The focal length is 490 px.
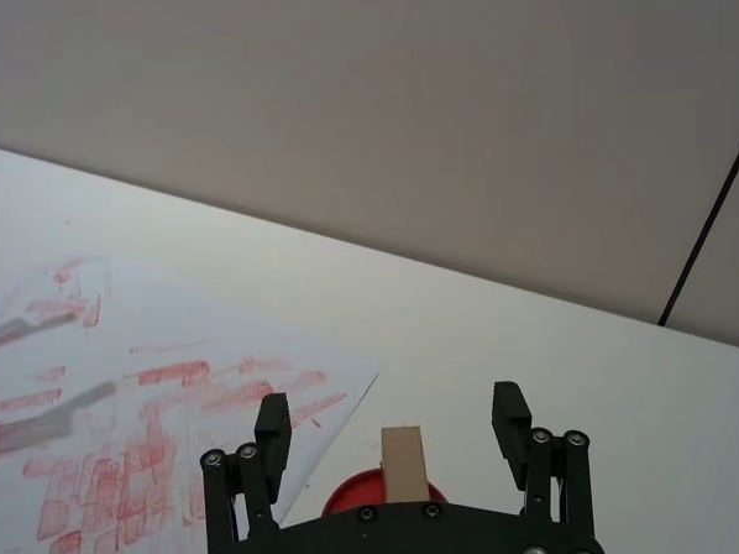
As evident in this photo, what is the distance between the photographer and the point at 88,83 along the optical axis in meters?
0.487

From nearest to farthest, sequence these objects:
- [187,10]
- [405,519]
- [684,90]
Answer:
[405,519] < [684,90] < [187,10]

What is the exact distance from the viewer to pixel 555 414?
0.291 metres

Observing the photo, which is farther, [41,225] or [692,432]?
[41,225]

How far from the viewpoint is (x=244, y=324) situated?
0.339 meters

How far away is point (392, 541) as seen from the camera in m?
0.102

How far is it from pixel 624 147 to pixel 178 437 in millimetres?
344

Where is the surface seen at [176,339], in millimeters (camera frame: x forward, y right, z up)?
(325, -128, -41)

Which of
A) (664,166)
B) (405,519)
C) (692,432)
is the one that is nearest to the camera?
(405,519)

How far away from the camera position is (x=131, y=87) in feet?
1.546

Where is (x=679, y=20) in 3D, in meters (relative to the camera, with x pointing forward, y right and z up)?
(0.295, 0.193, 0.160)

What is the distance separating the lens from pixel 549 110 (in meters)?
0.345

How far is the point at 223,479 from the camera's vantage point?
14.2cm

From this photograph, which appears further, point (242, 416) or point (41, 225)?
point (41, 225)

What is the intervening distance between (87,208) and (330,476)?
362mm

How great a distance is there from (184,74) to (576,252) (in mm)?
377

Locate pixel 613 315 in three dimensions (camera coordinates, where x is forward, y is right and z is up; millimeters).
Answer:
(361, 185, -29)

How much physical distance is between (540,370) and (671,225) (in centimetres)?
15.1

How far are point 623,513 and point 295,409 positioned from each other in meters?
0.183

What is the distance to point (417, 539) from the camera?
0.335 feet

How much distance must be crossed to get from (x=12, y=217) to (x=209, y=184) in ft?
0.565

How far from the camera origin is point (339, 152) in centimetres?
42.1

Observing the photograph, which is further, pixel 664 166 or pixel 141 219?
pixel 141 219
